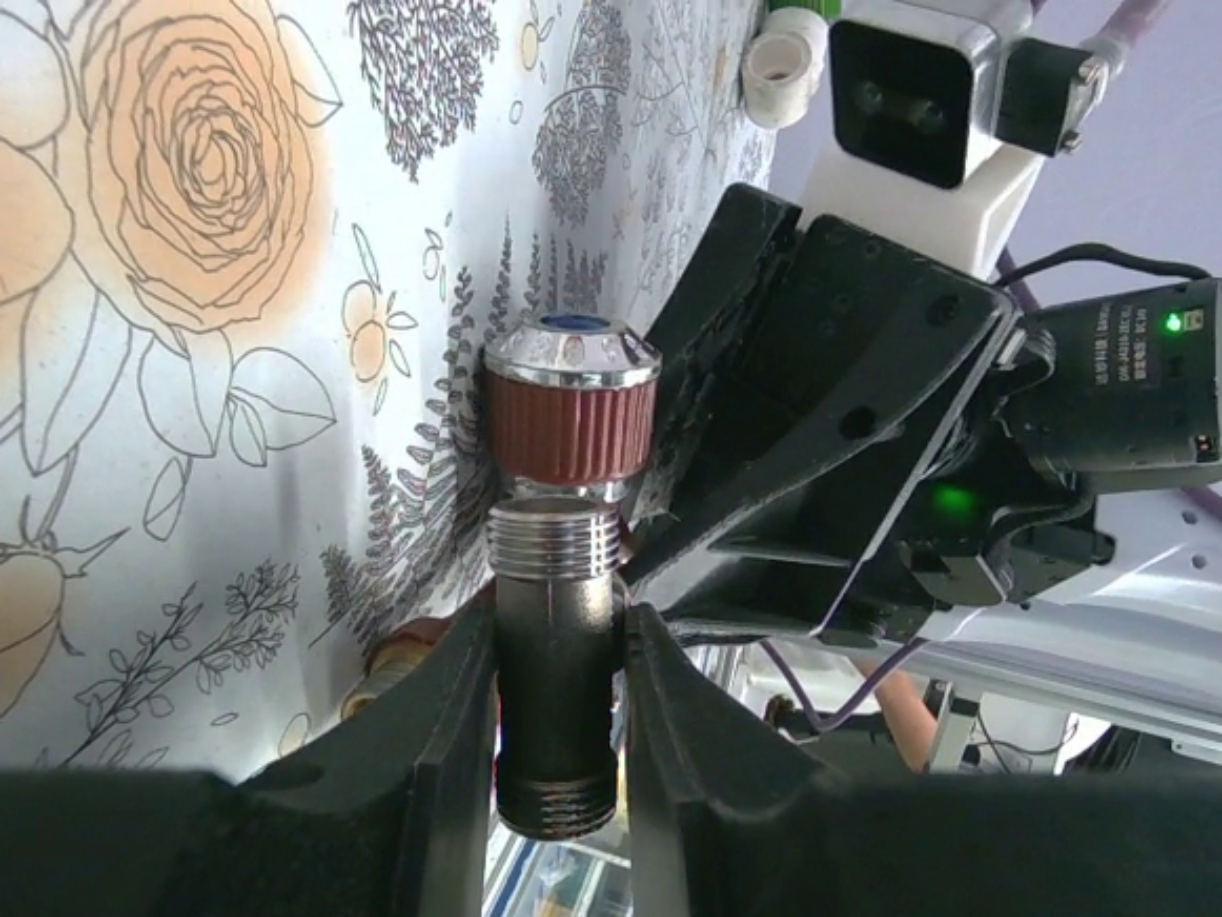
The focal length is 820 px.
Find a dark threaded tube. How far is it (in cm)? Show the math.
Position in the image: (554, 545)
Endpoints: (552, 499), (557, 838)
Apparent size = √((557 - 552)² + (838 - 499)²) = 339 px
Actual size ≈ 5.1 cm
Depth = focal length × actual size / apparent size = 820 × 5.1 / 339 = 12.3 cm
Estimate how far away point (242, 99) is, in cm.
9.6
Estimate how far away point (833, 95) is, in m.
0.215
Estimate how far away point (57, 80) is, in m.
0.074
